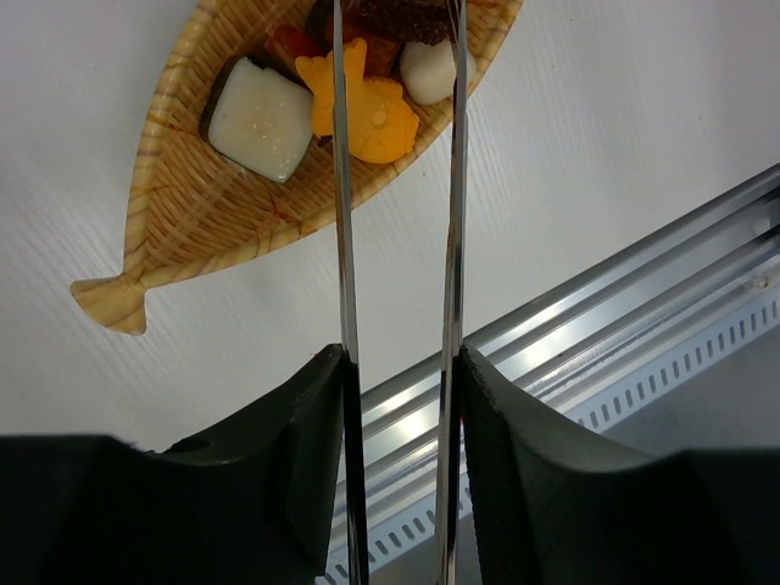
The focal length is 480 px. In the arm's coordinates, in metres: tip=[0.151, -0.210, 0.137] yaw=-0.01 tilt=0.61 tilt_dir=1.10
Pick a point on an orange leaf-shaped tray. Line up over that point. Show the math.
Orange leaf-shaped tray: pixel (204, 216)
Spot straight below the gripper: (334, 257)
Gap right in the picture: about -0.062 m
Gap up in the picture: about 0.030 m
Picture right, in the arm's axes = (cos(yaw), sin(yaw)) = (cos(-0.01), sin(-0.01)) = (1.000, -0.010)
Picture up, in the arm's axes = (-sin(yaw), cos(yaw)) = (0.010, 1.000)
Move = gap right * picture right + gap up * picture up = -0.062 * (1.000, -0.010) + 0.030 * (0.010, 1.000) = (-0.062, 0.031) m
New position = tip + move = (0.151, -0.210) + (-0.062, 0.031) = (0.089, -0.179) m
Length of the move = sqrt((-0.062)^2 + 0.031^2) = 0.069 m
Lined up before moving (within 0.02 m)? 0.069 >= 0.02, so no
